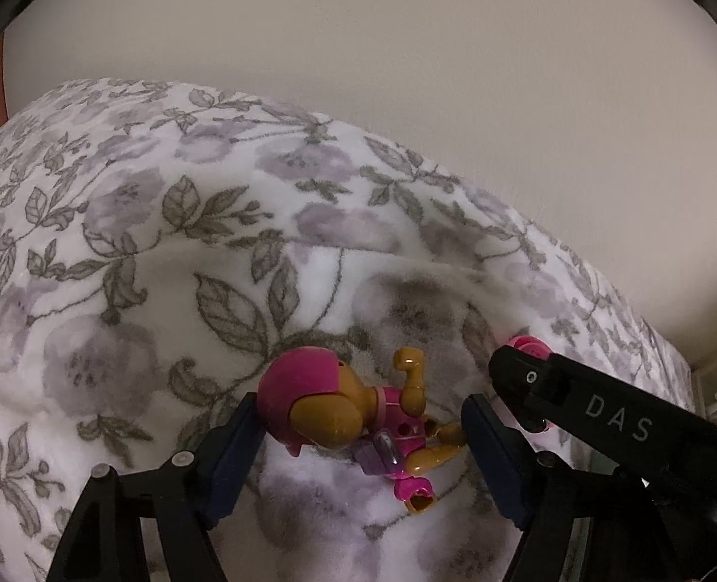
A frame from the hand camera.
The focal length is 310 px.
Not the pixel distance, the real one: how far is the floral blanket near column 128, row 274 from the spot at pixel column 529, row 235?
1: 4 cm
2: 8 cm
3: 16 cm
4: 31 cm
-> 4: 31 cm
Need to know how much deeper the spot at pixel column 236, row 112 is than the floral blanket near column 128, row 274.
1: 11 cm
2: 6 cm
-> 1: 11 cm
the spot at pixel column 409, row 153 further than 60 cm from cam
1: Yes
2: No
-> 2: No
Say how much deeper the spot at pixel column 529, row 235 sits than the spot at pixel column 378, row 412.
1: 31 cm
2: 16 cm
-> 2: 16 cm
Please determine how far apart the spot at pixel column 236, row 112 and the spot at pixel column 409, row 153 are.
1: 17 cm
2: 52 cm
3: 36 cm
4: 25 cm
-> 1: 17 cm
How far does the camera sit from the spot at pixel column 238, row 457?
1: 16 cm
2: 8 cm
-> 2: 8 cm
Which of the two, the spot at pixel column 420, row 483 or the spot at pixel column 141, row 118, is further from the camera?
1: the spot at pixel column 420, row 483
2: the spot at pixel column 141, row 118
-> 2: the spot at pixel column 141, row 118
